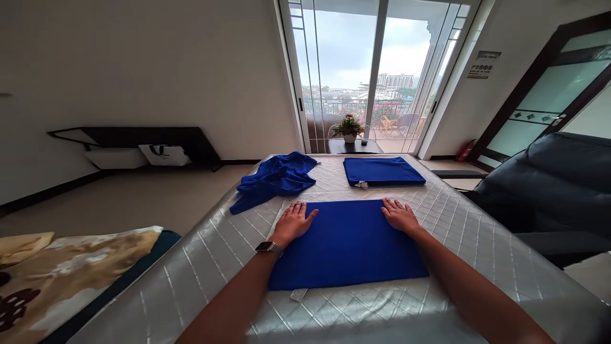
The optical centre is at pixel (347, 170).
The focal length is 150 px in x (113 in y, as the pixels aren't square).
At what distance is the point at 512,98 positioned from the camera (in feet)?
5.835

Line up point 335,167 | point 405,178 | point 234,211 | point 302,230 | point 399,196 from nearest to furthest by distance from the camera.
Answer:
1. point 302,230
2. point 234,211
3. point 399,196
4. point 405,178
5. point 335,167

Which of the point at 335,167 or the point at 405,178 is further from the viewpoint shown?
the point at 335,167

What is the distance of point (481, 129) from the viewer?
2.148 meters

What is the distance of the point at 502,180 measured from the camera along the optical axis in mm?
854

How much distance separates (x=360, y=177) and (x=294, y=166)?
1.116 ft

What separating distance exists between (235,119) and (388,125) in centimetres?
294.8

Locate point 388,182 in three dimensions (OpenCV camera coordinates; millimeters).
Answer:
(177, 72, 660)

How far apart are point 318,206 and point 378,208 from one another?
0.203m

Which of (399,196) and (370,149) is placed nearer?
(399,196)

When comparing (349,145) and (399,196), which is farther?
(349,145)

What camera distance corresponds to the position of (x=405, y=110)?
176.83 inches

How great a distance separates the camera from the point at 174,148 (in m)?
1.827

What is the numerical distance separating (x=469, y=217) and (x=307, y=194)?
1.866 ft

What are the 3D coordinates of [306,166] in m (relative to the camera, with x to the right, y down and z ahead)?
(-0.212, -0.022, 0.771)

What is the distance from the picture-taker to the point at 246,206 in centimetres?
50.2

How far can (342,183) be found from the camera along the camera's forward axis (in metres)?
0.655

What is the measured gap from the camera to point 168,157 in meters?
1.865

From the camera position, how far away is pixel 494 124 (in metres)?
2.068

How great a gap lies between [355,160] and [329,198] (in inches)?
14.49

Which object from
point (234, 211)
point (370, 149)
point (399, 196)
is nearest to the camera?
point (234, 211)

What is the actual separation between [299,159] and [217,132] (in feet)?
5.091

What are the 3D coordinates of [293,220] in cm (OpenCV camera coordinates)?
(-15.5, 18.9, 43.4)
